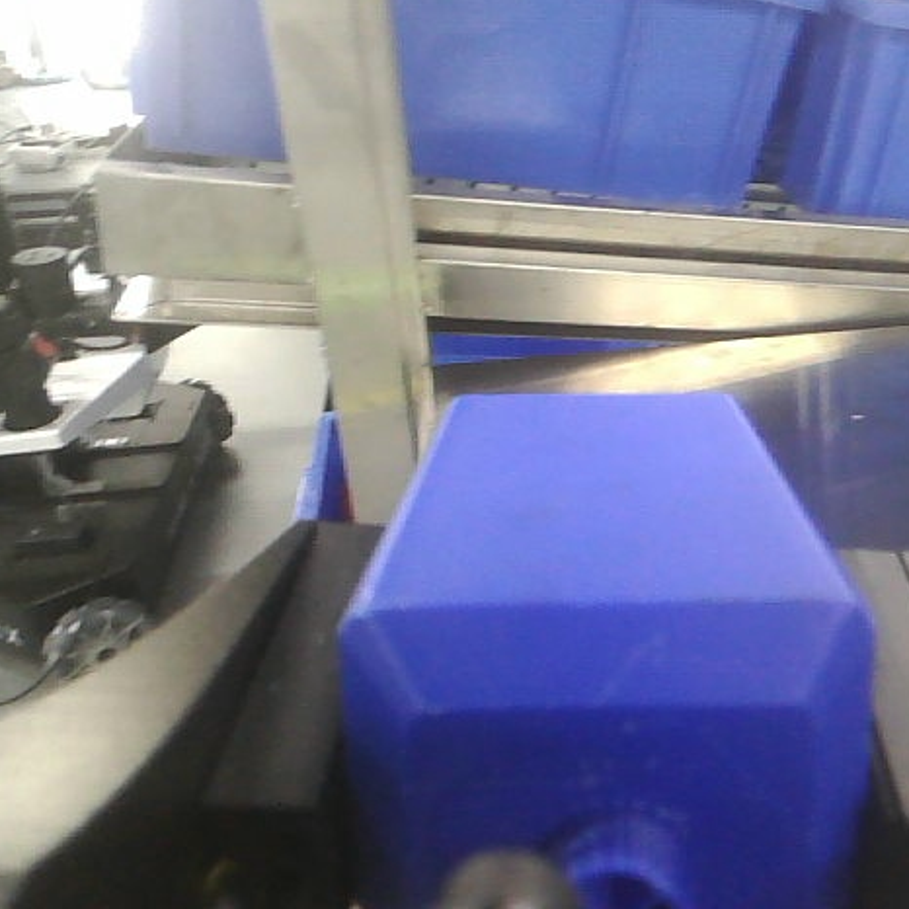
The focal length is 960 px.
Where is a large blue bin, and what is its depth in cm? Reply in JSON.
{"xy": [605, 636], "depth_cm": 7.2}
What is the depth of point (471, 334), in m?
0.647
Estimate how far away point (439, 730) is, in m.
0.070
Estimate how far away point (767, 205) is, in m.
0.743
